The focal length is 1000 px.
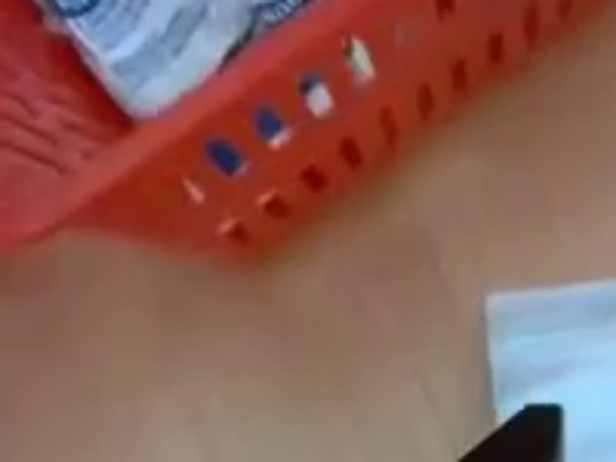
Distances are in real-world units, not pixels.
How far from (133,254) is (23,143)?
3.5 cm

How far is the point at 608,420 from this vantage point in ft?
0.488

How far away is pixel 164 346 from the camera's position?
0.174 metres

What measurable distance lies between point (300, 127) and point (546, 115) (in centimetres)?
4.7

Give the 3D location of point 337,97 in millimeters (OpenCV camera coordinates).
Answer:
(5, -19, 147)

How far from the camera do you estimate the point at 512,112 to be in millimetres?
171

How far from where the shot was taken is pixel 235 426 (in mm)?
166

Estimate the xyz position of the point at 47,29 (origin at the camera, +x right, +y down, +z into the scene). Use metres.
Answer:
(-0.043, -0.034, 0.190)

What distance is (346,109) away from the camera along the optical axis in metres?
0.152

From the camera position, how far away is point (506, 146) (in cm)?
16.9

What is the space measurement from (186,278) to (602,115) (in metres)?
0.076

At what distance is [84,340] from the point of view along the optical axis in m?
0.178

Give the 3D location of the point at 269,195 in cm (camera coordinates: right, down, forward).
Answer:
(-0.5, -0.5, 16.1)

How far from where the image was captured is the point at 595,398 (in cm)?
15.0

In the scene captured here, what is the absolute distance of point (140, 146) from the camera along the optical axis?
13.3 cm

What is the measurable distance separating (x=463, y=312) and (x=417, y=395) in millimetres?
15

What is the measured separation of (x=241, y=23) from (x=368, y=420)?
7.0cm

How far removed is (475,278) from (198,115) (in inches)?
2.14
